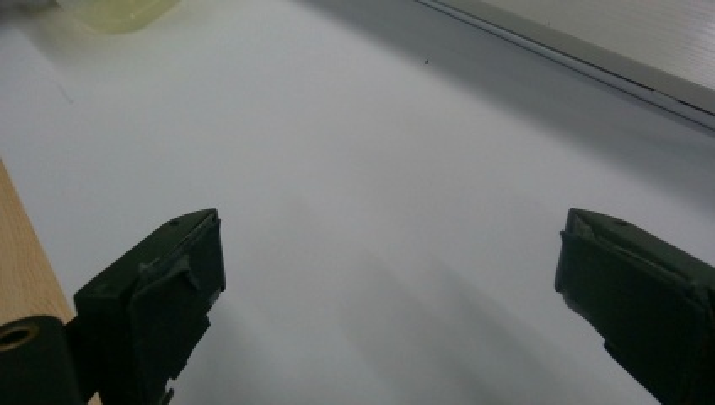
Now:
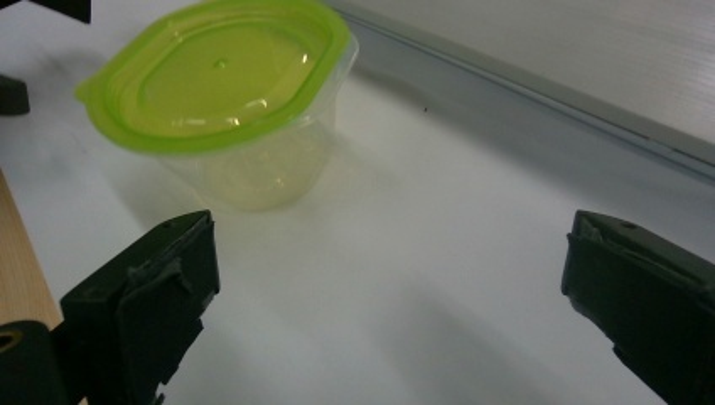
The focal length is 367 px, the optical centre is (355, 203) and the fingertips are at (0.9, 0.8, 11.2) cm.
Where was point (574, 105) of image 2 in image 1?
[579, 57]
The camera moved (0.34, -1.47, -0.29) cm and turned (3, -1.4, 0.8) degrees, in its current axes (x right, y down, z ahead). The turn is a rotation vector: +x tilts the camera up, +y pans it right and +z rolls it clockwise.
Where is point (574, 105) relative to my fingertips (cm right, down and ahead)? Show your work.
In image 1: (579, 57)
Lens distortion: small
With the camera's turn undone = (579, 57) rotated by (-3, 1.4, -0.8) degrees = (585, 74)
Disparity in y = 74 − 105 = -31 px
Pixels from centre = 74 − 203 = -129 px
Depth = (focal length × move down − pixels from centre × move ahead) ÷ disparity = (367 × (-1.47) − (-129) × (-0.29)) ÷ (-31) = (-539.49 − 37.41) ÷ (-31) = -576.9 ÷ (-31) = 18.6 cm
Right of the camera = (x − centre x) × depth ÷ focal length = (574 − 355) × 18.6 ÷ 367 = 11.1 cm
Down from the camera = (y − centre y) × depth ÷ focal length = (105 − 203) × 18.6 ÷ 367 = -5.0 cm
From the fingertips = (right, down, depth) − fingertips = (11.1, -5.0, 18.6) − (0.9, 0.8, 11.2) = (10.2, -5.8, 7.4) cm
Would the fingertips close on that exact spot? no
